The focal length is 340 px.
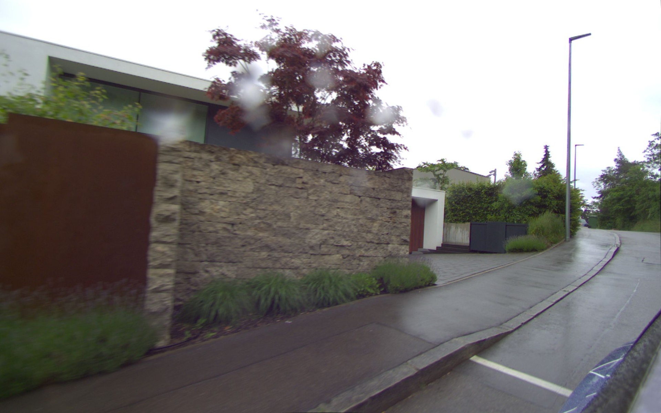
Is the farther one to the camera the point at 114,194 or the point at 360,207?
the point at 360,207

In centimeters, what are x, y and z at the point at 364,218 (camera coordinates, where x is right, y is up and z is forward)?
(66, -26, 586)

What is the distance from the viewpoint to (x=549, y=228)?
11.9m

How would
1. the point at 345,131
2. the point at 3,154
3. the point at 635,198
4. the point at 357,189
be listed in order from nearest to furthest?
1. the point at 3,154
2. the point at 357,189
3. the point at 345,131
4. the point at 635,198

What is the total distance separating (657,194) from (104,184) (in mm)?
59677

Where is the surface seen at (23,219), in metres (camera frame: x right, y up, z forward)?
(-2.58, -0.14, 2.92)

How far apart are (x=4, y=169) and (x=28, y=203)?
0.33m

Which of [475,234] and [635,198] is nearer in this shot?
[475,234]

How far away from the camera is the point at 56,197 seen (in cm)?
303

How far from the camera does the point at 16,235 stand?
9.42ft

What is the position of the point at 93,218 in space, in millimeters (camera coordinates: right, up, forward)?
(-2135, -136, 3137)

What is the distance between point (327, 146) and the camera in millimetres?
7331

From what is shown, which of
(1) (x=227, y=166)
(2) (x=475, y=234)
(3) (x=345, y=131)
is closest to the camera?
(1) (x=227, y=166)

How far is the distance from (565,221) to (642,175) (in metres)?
57.1

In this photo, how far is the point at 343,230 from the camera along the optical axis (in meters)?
5.66

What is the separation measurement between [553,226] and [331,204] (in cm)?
1175

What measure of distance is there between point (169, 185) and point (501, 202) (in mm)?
15436

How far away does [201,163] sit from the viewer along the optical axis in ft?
15.7

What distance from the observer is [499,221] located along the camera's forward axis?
15294 millimetres

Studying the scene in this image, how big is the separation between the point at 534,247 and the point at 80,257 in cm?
1219

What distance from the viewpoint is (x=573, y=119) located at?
13626 millimetres

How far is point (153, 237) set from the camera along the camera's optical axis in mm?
3222
